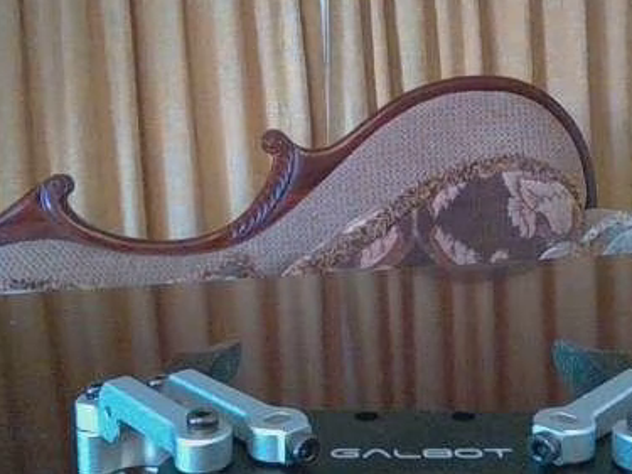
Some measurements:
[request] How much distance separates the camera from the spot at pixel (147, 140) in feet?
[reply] The camera is 7.3 feet from the spot at pixel (147, 140).
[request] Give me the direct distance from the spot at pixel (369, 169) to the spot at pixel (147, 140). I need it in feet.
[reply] Roughly 3.0 feet.
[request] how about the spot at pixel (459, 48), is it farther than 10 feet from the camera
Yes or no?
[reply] no
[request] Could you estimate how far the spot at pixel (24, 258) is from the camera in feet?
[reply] 5.5 feet or so.
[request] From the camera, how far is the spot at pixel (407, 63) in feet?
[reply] About 7.2 feet.
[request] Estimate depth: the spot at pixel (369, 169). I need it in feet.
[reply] Approximately 5.4 feet.
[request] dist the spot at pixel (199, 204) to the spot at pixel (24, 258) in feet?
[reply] About 2.2 feet.
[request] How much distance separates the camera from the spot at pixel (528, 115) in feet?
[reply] Around 5.3 feet.
